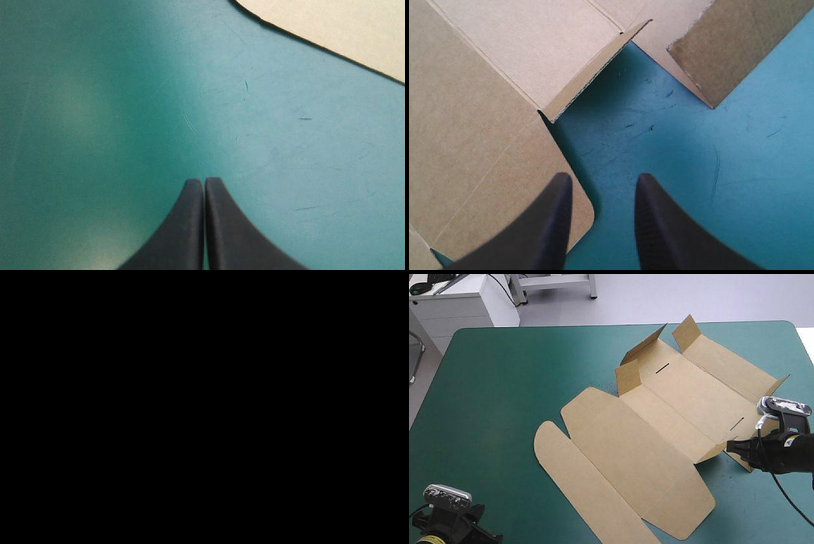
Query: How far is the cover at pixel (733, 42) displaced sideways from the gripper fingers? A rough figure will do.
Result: About 9 cm to the right.
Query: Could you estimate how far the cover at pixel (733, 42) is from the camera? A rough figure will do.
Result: Estimated at 23 cm.
